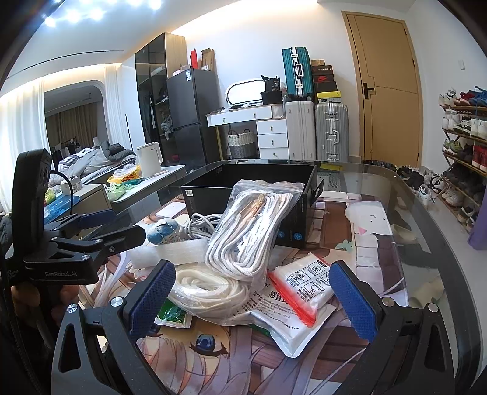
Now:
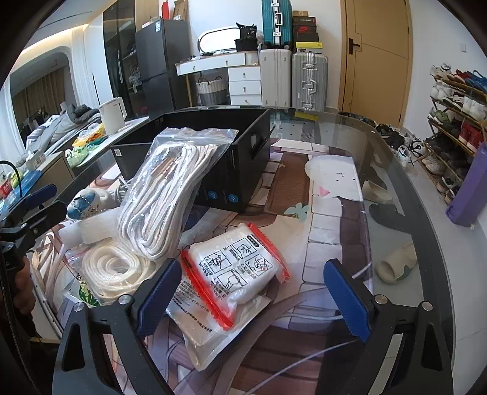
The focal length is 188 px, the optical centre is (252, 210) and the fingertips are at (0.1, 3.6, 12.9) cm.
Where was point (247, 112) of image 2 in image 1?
[301, 168]
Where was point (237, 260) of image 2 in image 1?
[314, 275]
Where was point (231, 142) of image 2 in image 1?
[302, 191]
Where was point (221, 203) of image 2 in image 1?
[287, 241]
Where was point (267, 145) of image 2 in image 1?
[319, 195]
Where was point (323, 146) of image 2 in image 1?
[356, 194]
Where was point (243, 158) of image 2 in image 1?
[307, 204]
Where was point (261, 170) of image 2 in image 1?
[312, 216]
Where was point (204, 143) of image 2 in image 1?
[282, 192]
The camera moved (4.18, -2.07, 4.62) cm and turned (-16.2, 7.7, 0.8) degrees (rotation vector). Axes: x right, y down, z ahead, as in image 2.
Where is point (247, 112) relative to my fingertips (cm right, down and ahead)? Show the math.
Same point in image 1: (301, 168)
Lens distortion: too large to triangulate
Depth by eye ≈ 22.2 cm
Right of the camera ≈ -0.6 cm
Down from the camera ≈ -12.9 cm
From the fingertips = (right, down, depth) - fingertips = (-0.6, -12.9, 22.2) - (0.1, 3.6, 12.9) = (-0.7, -16.5, 9.3) cm
Between the fingers? no
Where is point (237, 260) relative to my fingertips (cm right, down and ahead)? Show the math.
Same point in image 1: (314, 275)
Lens distortion: too large to triangulate
Depth by eye ≈ 11.6 cm
Right of the camera = (x - centre x) · depth / focal length = (237 - 252) · 11.6 / 188 = -0.9 cm
Down from the camera = (y - centre y) · depth / focal length = (260 - 210) · 11.6 / 188 = 3.1 cm
From the fingertips = (right, down, depth) - fingertips = (-0.9, 3.1, 11.6) - (0.1, 3.6, 12.9) = (-1.0, -0.5, -1.3) cm
Between the fingers? yes
